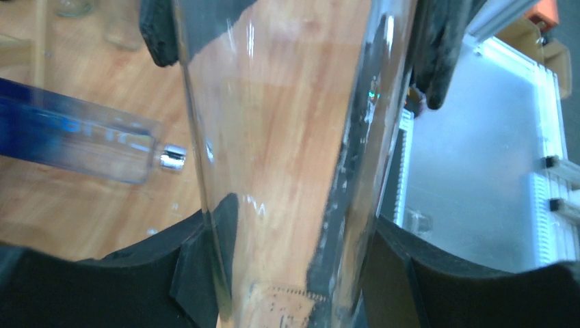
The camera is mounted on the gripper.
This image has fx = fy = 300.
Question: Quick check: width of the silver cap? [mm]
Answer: 26 millimeters

